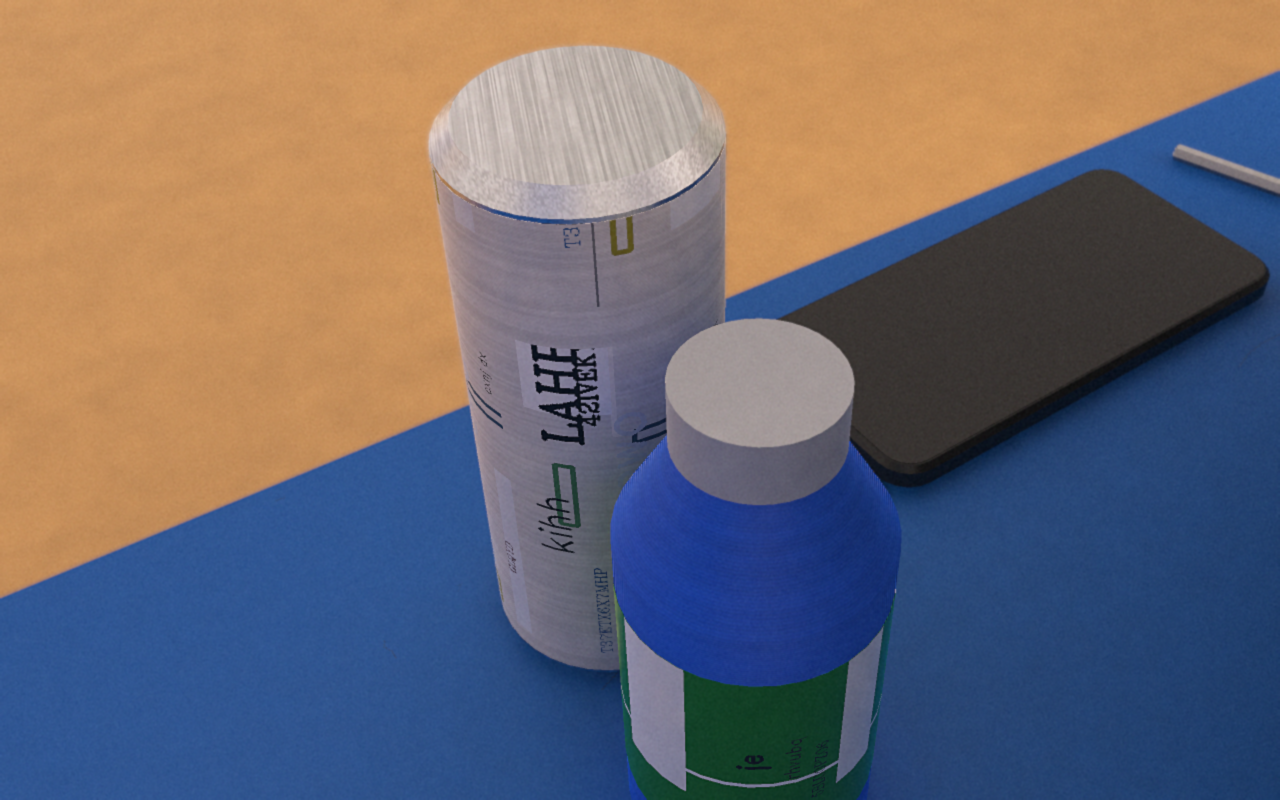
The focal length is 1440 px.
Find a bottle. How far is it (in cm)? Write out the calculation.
Pixel: (754, 577)
Opposite edges: (612, 559), (899, 559)
Size in the image = 899 − 612 = 287 px
Real size ≈ 4.9 cm
Distance from the camera = focal length × real size / size in the image = 1440 × 4.9 / 287 = 24.6 cm
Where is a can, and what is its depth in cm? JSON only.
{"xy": [575, 305], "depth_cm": 25.0}
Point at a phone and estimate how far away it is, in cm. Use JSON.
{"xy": [1023, 319], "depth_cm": 40.0}
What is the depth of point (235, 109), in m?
1.681
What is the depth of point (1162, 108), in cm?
161.4
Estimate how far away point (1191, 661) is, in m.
0.326
